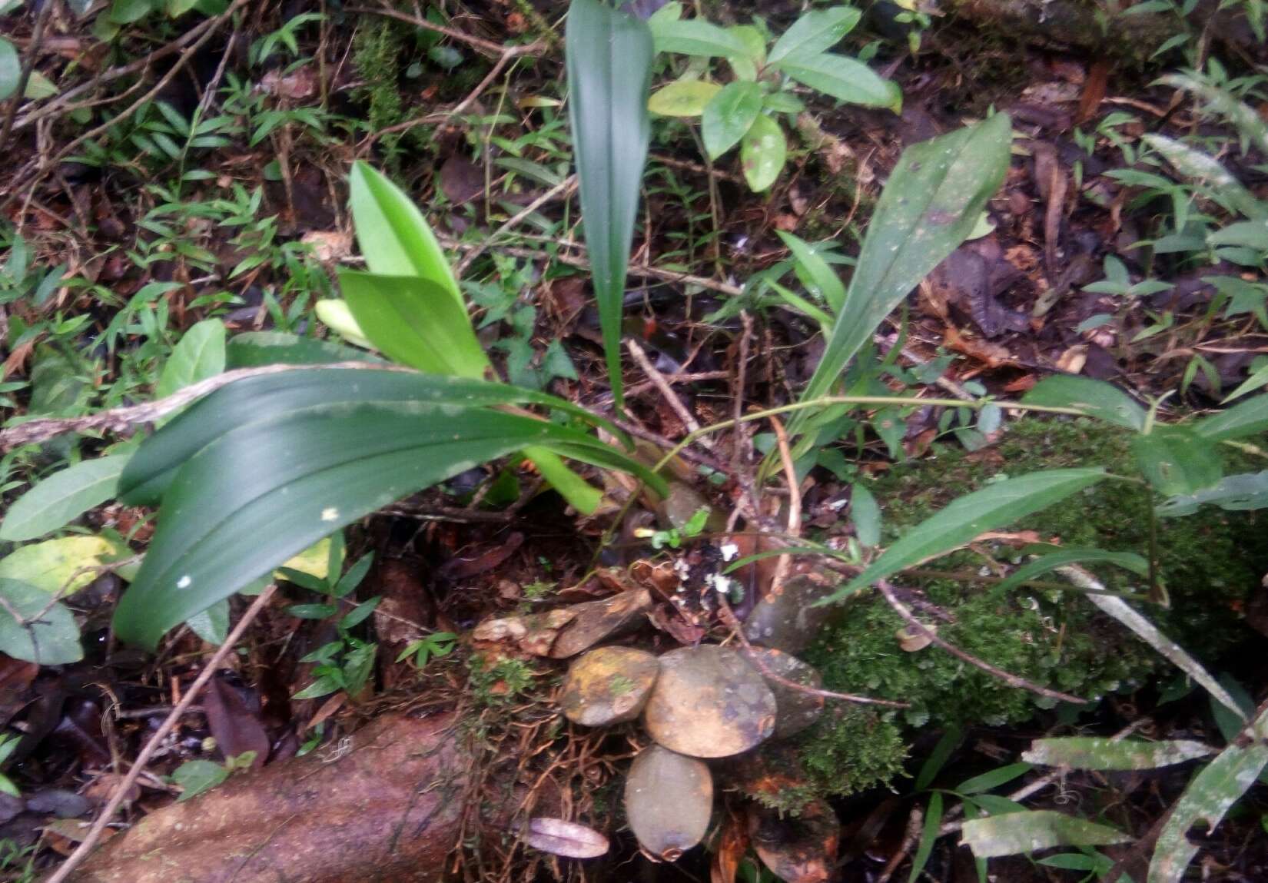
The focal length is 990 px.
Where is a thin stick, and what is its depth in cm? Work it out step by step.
Position in the image: (967, 656)
Opposite edges: (876, 585), (1084, 705)
Apparent span = √((1084 − 876)² + (705 − 585)²) = 240 px
Actual span ≈ 12.2 cm
Depth = focal length × actual span ÷ apparent span = 990 × 12.2 ÷ 240 = 50.3 cm
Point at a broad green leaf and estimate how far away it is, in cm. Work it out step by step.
Position in the image: (304, 483)
Opposite edges: (118, 605), (594, 438)
Apparent span = √((594 − 118)² + (605 − 438)²) = 504 px
Actual span ≈ 21.5 cm
Depth = focal length × actual span ÷ apparent span = 990 × 21.5 ÷ 504 = 42.2 cm
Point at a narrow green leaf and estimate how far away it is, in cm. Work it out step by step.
Position in the image: (913, 234)
Opposite edges: (791, 421), (997, 114)
Apparent span = √((997 − 791)² + (421 − 114)²) = 370 px
Actual span ≈ 20.9 cm
Depth = focal length × actual span ÷ apparent span = 990 × 20.9 ÷ 370 = 55.9 cm
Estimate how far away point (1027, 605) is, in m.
0.541
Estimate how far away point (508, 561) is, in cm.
63.2
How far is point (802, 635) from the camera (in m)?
0.541
